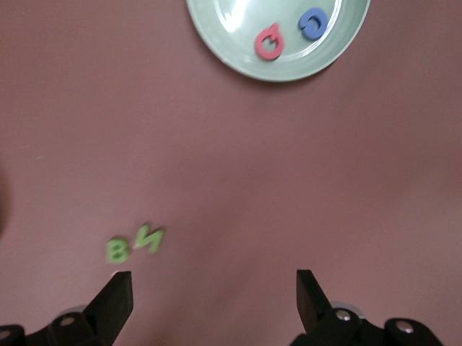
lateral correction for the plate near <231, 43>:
1 cm right
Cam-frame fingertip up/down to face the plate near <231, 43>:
up
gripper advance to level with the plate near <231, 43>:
17 cm
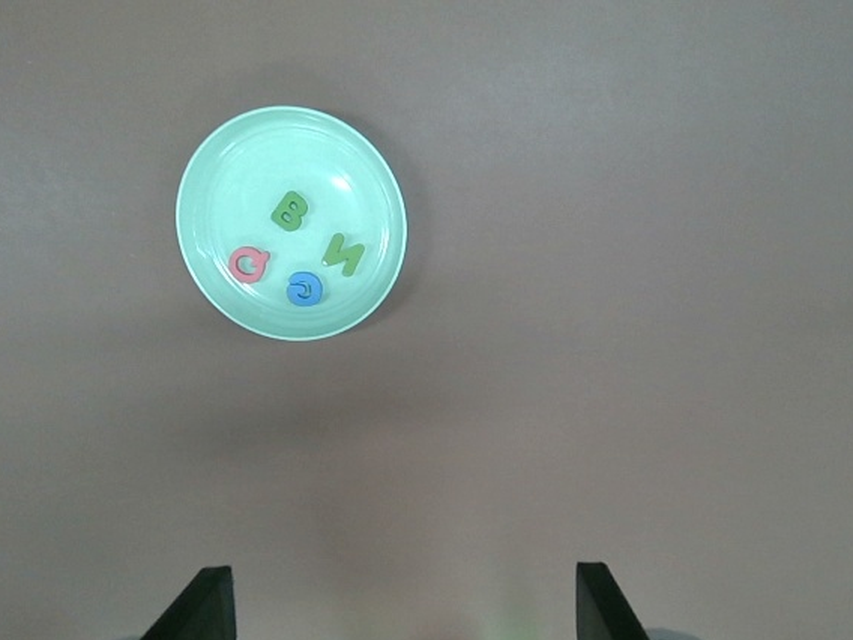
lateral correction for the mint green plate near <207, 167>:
19 cm left
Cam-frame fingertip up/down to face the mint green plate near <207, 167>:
up
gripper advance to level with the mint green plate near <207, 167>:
36 cm
